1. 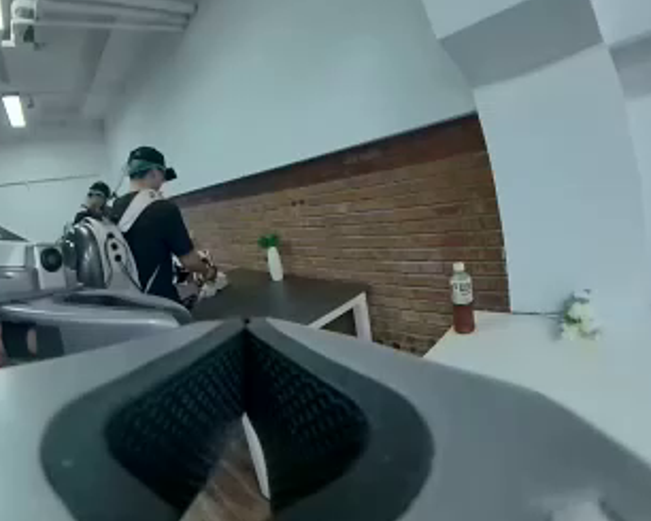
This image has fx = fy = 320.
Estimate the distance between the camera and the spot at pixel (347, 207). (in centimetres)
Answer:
135.0
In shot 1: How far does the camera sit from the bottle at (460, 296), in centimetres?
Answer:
85.3
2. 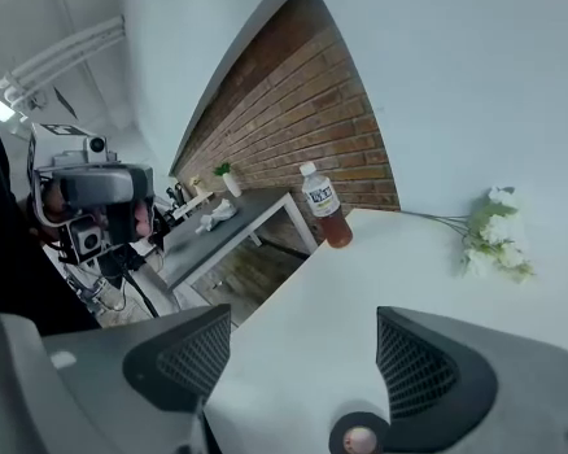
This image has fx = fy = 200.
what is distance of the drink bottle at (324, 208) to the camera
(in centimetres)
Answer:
38.0
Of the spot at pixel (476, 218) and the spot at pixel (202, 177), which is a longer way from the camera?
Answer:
spot at pixel (202, 177)
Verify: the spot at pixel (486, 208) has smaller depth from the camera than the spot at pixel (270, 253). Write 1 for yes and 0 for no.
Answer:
1
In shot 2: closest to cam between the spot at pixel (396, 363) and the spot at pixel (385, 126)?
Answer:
spot at pixel (396, 363)
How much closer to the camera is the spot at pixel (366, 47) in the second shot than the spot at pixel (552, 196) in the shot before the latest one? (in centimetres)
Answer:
48.8
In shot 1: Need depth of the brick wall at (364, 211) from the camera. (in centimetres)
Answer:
129.8
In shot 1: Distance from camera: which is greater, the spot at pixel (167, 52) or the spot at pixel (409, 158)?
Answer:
spot at pixel (167, 52)
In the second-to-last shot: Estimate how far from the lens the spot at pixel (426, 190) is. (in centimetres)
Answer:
109.7
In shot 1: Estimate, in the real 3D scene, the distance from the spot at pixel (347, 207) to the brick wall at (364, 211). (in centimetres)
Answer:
8.7
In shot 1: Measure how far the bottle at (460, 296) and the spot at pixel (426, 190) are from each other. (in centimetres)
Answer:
41.1
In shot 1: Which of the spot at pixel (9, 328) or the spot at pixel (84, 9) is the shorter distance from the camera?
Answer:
spot at pixel (9, 328)
